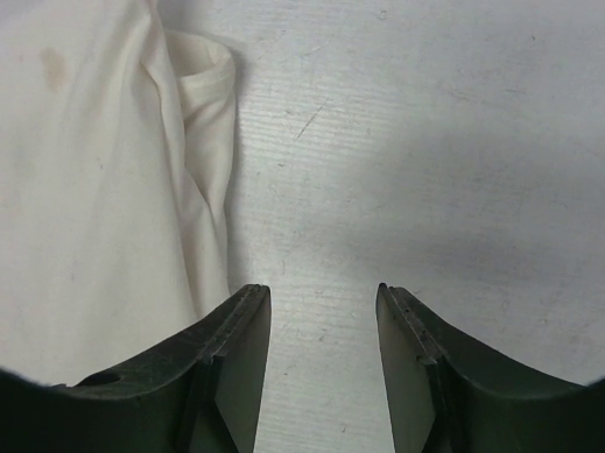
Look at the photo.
Query: Camera-to-point <331, 126> range?
Result: Roughly 0.219 metres.
Query: how far between point <269, 381> and point <354, 227>
Result: ~0.095 metres
Query: Point <237, 246> and point <215, 390>: distance?
Result: It's about 0.158 metres.
Query: Given 0.4 metres, is point <269, 381> nearer the camera than that? Yes or no?
Result: yes
Query: How far away from the viewer does point <237, 246> sit?
Result: Around 0.237 metres.
